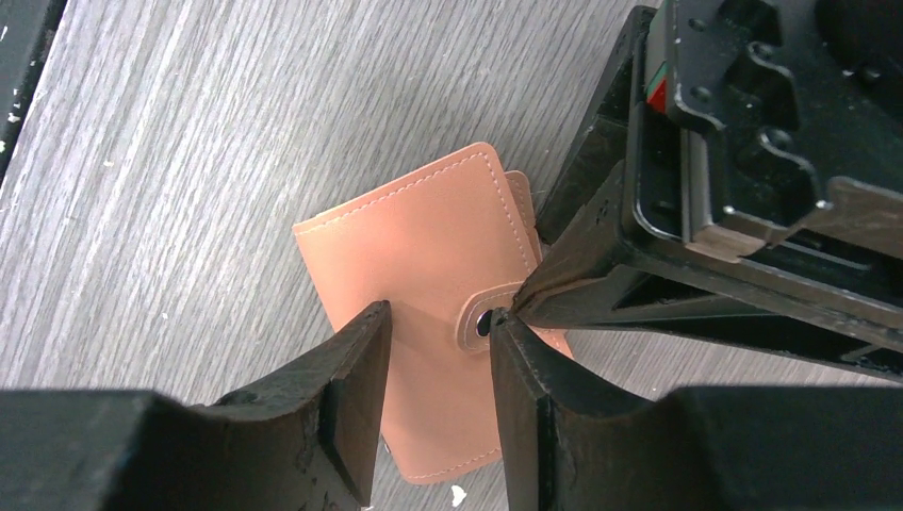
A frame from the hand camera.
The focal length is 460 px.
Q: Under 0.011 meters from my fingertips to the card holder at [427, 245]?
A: no
